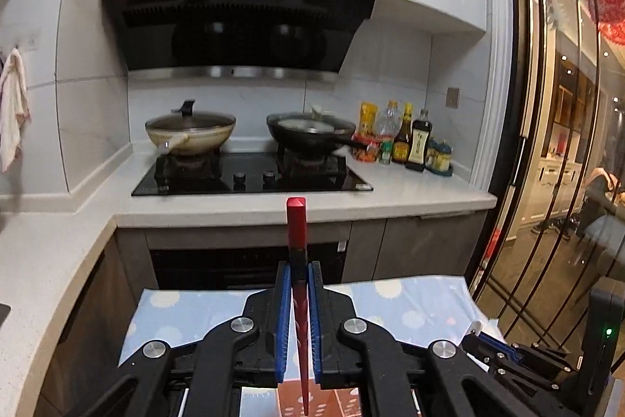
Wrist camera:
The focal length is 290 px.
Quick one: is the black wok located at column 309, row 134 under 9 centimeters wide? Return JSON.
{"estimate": false}
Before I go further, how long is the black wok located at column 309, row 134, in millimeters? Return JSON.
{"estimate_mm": 274}
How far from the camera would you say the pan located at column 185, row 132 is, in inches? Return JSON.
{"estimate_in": 31.6}
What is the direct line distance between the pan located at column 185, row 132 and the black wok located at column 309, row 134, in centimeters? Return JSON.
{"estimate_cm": 38.9}
